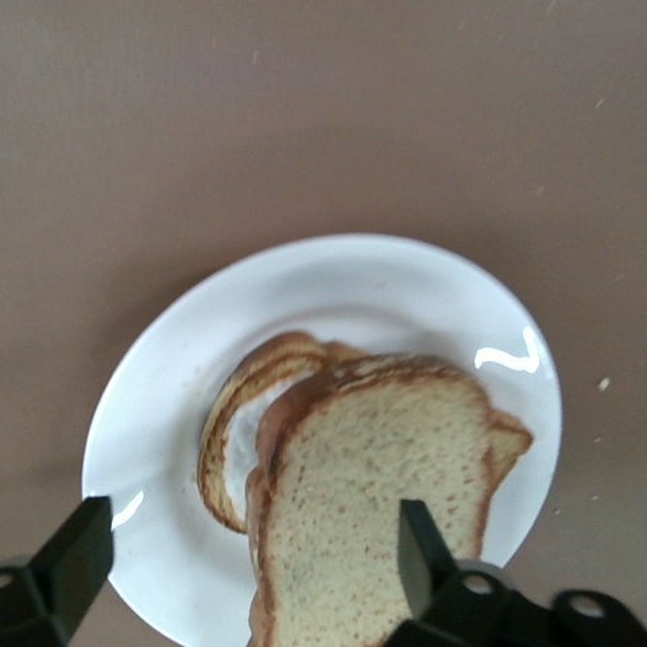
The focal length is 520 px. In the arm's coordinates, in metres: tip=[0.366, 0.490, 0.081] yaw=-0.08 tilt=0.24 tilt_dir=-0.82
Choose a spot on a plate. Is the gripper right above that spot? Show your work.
Plate: at (359, 289)
Going straight down, the gripper lands at: (240, 419)
Error right in the image ≈ 0.052 m
Error up in the image ≈ 0.056 m
Image right, in the arm's axes = (cos(yaw), sin(yaw)) = (cos(-0.08), sin(-0.08)) = (0.997, -0.080)
Image up, in the arm's axes = (-sin(yaw), cos(yaw)) = (0.080, 0.997)
Move = error right × image right + error up × image up = 0.052 × (0.997, -0.080) + 0.056 × (0.080, 0.997) = (0.056, 0.052) m
New position = tip + move = (0.366, 0.490) + (0.056, 0.052) = (0.422, 0.542) m
Length of the move = √(0.056² + 0.052²) = 0.076 m
Lined up (within 0.02 m)? 0.076 ≥ 0.02, so no
